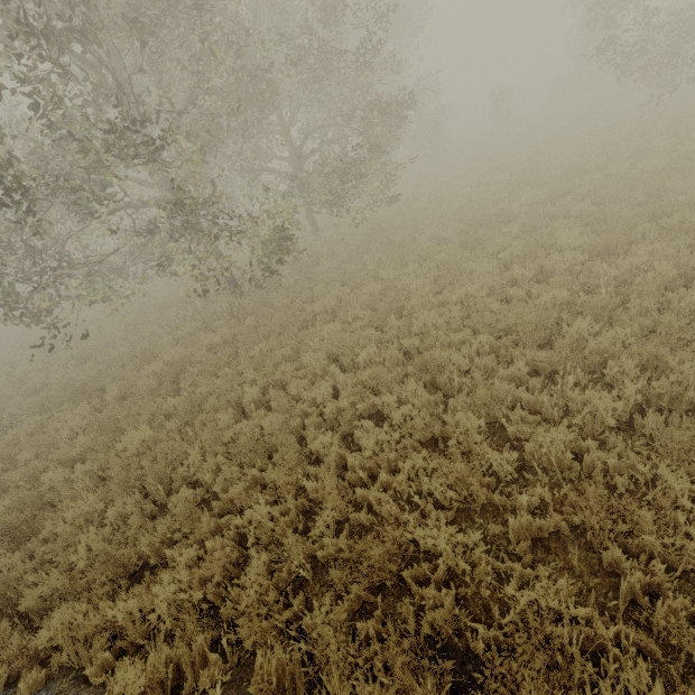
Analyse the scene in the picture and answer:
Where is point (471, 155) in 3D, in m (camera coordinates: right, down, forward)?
(7.78, -12.07, 22.64)

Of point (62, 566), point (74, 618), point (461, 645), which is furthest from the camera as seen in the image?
point (62, 566)

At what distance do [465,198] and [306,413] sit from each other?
38.1ft

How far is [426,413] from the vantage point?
547 centimetres

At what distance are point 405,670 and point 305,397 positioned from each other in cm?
445

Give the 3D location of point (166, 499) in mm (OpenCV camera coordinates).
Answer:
(-3133, 2630, 6193)

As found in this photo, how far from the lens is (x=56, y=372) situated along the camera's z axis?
13737mm

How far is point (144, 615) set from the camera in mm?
4594

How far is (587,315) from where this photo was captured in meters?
6.03

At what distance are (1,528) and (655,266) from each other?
1286cm

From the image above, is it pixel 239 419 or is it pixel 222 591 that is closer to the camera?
pixel 222 591

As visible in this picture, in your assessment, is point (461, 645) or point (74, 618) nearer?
point (461, 645)

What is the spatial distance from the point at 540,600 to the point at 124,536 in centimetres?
537

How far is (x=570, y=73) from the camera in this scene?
83.1ft

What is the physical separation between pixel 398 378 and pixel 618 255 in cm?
564

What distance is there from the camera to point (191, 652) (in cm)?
367

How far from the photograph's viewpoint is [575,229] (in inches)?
350

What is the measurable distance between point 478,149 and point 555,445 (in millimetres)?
25151

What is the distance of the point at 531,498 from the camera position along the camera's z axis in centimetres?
396

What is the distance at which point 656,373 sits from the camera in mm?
4682

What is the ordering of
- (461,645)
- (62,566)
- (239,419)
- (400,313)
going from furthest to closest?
(400,313) → (239,419) → (62,566) → (461,645)

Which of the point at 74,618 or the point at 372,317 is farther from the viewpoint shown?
the point at 372,317

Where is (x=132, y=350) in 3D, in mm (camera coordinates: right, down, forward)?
(-7766, 105, 13025)
